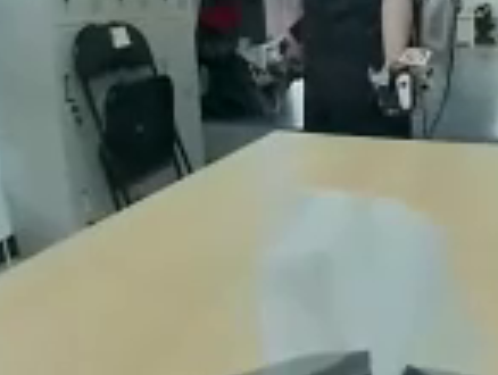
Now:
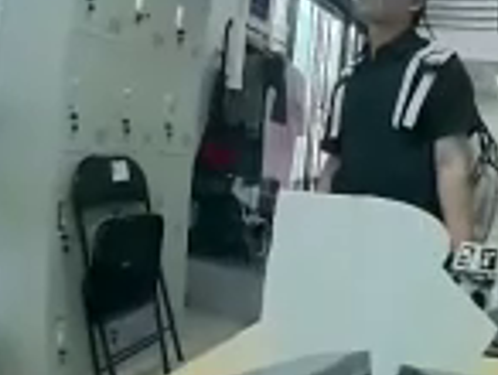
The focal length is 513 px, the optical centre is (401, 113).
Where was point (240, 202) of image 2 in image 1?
[248, 63]
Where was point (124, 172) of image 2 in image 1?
[124, 37]
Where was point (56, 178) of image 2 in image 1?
[56, 54]
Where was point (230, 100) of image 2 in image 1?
out of view
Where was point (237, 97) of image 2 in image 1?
out of view
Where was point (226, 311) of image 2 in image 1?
hidden
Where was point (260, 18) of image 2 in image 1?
out of view
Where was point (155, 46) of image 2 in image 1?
out of view
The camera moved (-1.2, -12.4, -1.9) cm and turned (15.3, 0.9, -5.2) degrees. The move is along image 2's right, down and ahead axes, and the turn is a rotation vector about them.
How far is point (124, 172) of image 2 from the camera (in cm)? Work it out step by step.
Same point in image 1: (124, 37)
Lens distortion: too large to triangulate
Depth ≈ 190.7 cm
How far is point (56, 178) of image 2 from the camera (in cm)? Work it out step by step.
Same point in image 1: (56, 54)
Lens distortion: too large to triangulate
Depth ≈ 161.0 cm
